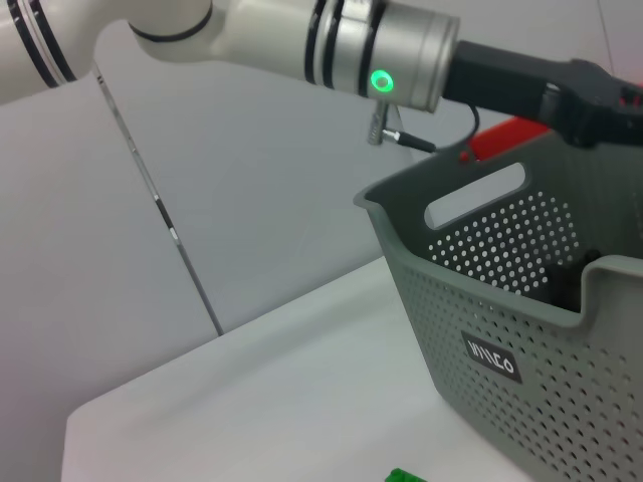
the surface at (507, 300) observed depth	325 millimeters
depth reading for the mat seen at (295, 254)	Not visible
